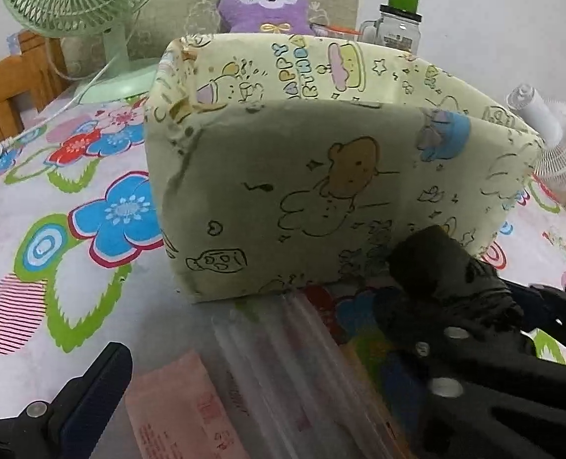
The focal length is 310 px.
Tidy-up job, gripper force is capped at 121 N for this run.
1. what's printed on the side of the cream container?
cartoon bears and small doodles
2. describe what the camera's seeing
A gripper is up close to a cream open container on a flowery cloth, with a pink flat item and a clear plastic-looking item in front and a few things behind.
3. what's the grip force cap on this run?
121 N
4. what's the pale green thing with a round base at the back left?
a fan
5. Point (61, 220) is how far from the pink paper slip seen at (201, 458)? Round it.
7 inches
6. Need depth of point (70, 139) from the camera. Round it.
10 inches
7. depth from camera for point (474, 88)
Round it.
6 inches
